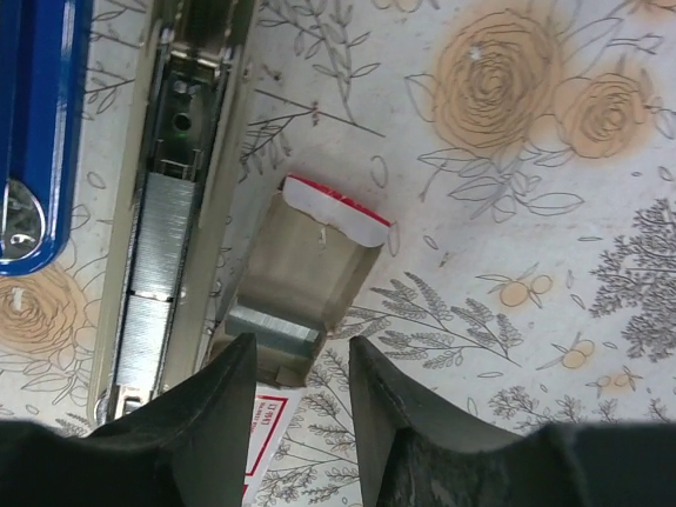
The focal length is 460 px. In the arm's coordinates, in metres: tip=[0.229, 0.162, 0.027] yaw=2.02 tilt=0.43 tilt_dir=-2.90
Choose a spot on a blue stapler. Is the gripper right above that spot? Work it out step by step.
Blue stapler: at (35, 118)
Spot straight below the gripper: (298, 320)
Error right in the image ~ -0.070 m
Error up in the image ~ 0.071 m
Image right, in the arm's axes = (cos(yaw), sin(yaw)) = (cos(2.02), sin(2.02)) = (-0.434, 0.901)
Image up, in the arm's axes = (-sin(yaw), cos(yaw)) = (-0.901, -0.434)
Move = error right * image right + error up * image up = -0.070 * (-0.434, 0.901) + 0.071 * (-0.901, -0.434) = (-0.034, -0.094) m
Target = tip + move = (0.229, 0.162) + (-0.034, -0.094) = (0.195, 0.068) m
Length of the move = sqrt((-0.034)**2 + (-0.094)**2) = 0.100 m
Lined up (within 0.02 m)? 0.100 >= 0.02, so no
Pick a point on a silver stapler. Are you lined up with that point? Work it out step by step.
Silver stapler: at (225, 118)
Spot straight below the gripper: (298, 320)
Error right in the image ~ -0.018 m
Error up in the image ~ 0.070 m
Image right, in the arm's axes = (cos(yaw), sin(yaw)) = (cos(2.02), sin(2.02)) = (-0.434, 0.901)
Image up, in the arm's axes = (-sin(yaw), cos(yaw)) = (-0.901, -0.434)
Move = error right * image right + error up * image up = -0.018 * (-0.434, 0.901) + 0.070 * (-0.901, -0.434) = (-0.055, -0.047) m
Target = tip + move = (0.229, 0.162) + (-0.055, -0.047) = (0.174, 0.115) m
Length of the move = sqrt((-0.055)**2 + (-0.047)**2) = 0.072 m
Lined up (within 0.02 m)? 0.072 >= 0.02, so no
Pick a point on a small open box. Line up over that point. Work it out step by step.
Small open box: at (306, 253)
Spot straight below the gripper: (298, 320)
Error right in the image ~ 0.004 m
Error up in the image ~ 0.024 m
Image right, in the arm's axes = (cos(yaw), sin(yaw)) = (cos(2.02), sin(2.02)) = (-0.434, 0.901)
Image up, in the arm's axes = (-sin(yaw), cos(yaw)) = (-0.901, -0.434)
Move = error right * image right + error up * image up = 0.004 * (-0.434, 0.901) + 0.024 * (-0.901, -0.434) = (-0.023, -0.007) m
Target = tip + move = (0.229, 0.162) + (-0.023, -0.007) = (0.206, 0.155) m
Length of the move = sqrt((-0.023)**2 + (-0.007)**2) = 0.024 m
Lined up already (within 0.02 m)? 0.024 >= 0.02, so no
